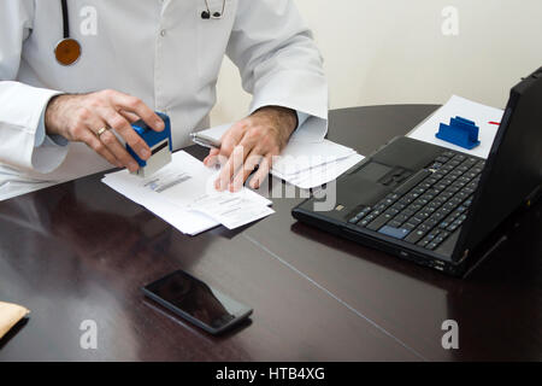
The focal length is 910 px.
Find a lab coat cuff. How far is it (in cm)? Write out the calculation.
Position in the image: (296, 100)
Opposite edges: (265, 77), (327, 124)
Apparent size = sqrt((327 - 265)^2 + (124 - 77)^2) = 78 px
Actual size: about 11.8 cm
Distance = focal length * actual size / apparent size = 910 * 11.8 / 78 = 137.7 cm
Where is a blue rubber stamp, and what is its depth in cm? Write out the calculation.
Position in the image: (154, 145)
Opposite edges: (147, 176), (159, 112)
Apparent size = sqrt((159 - 147)^2 + (176 - 112)^2) = 65 px
Actual size: about 8.3 cm
Distance = focal length * actual size / apparent size = 910 * 8.3 / 65 = 116.2 cm
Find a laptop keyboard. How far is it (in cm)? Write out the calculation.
Position in the image: (426, 203)
Opposite edges: (375, 230), (484, 165)
Apparent size = sqrt((484 - 375)^2 + (230 - 165)^2) = 127 px
Actual size: about 15.3 cm
Distance = focal length * actual size / apparent size = 910 * 15.3 / 127 = 109.6 cm
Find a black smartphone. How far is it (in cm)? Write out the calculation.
Position in the image: (196, 302)
Opposite edges: (145, 286), (243, 319)
Apparent size = sqrt((243 - 145)^2 + (319 - 286)^2) = 103 px
Actual size: about 11.0 cm
Distance = focal length * actual size / apparent size = 910 * 11.0 / 103 = 97.2 cm
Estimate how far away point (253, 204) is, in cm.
114.7
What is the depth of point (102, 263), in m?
1.022
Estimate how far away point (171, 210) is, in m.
1.126
